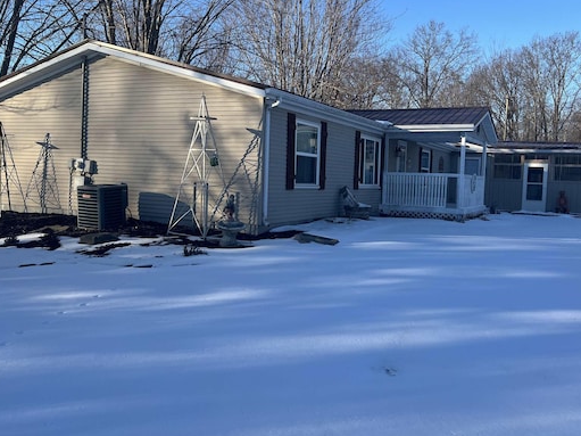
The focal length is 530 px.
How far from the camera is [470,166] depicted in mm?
20479

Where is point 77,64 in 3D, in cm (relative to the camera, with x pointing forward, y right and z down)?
(1132, -444, -321)

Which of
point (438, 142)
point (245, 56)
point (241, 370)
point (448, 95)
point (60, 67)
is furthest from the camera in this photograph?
point (448, 95)

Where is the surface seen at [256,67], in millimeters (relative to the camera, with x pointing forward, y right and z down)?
(21467, -1369, -6047)

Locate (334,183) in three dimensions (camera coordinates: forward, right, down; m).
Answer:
(12.17, 1.02, -0.78)

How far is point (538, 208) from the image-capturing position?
62.7 ft

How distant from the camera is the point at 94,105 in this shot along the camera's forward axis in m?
11.2

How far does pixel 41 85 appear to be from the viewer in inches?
465

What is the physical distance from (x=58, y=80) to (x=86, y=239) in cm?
475

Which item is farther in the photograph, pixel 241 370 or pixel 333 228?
pixel 333 228

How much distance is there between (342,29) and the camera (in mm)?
21000

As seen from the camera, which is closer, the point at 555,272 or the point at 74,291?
the point at 74,291

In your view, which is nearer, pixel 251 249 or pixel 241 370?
pixel 241 370

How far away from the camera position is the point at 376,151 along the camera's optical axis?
1428cm

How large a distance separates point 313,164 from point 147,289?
626cm

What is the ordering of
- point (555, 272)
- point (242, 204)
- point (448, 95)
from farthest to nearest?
point (448, 95), point (242, 204), point (555, 272)

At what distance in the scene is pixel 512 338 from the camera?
13.3 feet

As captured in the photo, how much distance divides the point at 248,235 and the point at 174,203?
1746mm

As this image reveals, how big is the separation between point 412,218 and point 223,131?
6.17m

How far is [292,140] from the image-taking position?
10251mm

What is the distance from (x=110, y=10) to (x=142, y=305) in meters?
13.9

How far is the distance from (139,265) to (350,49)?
16883 millimetres

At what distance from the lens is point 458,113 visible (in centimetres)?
1408
